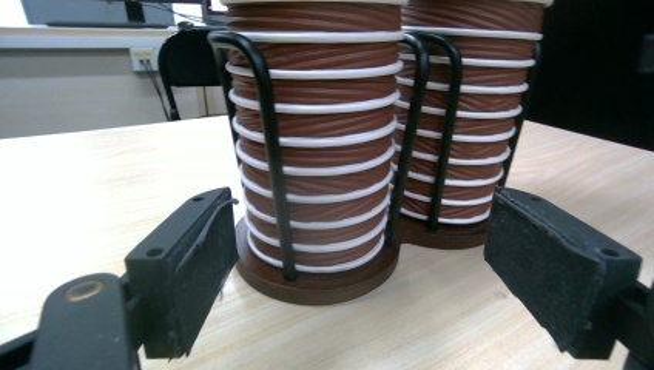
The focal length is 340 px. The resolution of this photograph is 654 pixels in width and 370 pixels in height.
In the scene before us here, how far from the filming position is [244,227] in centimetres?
22.6

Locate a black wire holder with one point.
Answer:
(269, 154)

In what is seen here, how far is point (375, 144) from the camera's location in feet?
0.523

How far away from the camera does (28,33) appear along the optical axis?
114.2 centimetres

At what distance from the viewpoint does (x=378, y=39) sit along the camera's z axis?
13.6cm

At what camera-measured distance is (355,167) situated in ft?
0.512

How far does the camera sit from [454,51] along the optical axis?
0.175m

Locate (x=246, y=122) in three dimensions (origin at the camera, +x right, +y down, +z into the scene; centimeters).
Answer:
(-3.9, -3.0, 16.2)

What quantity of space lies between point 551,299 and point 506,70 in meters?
0.152

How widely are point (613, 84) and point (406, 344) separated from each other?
78.9 centimetres

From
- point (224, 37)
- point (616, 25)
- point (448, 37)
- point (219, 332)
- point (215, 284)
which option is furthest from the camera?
point (616, 25)

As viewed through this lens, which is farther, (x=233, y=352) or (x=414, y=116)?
(x=414, y=116)

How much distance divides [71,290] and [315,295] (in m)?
0.124

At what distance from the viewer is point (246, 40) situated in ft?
0.429

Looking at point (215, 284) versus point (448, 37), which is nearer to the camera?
point (215, 284)

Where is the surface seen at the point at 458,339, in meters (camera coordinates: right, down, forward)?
(0.063, 0.074, 0.159)

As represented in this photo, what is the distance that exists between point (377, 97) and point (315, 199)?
5.4cm

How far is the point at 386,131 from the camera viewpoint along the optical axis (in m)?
0.161
